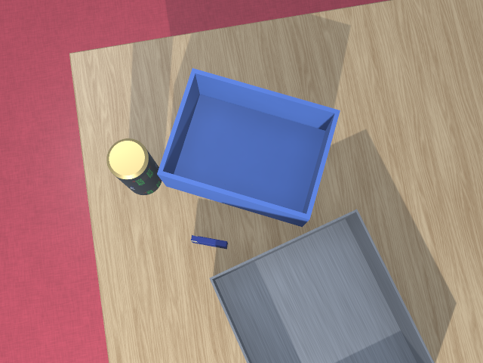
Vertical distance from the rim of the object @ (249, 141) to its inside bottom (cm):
8.7
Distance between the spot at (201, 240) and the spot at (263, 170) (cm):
14.2
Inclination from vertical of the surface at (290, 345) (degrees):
90
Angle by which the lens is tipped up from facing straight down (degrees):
11
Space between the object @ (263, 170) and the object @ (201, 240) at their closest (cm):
5.4
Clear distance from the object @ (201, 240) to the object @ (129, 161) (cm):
8.9
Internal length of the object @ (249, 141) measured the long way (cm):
19.8
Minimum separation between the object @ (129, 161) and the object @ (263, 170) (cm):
0.8
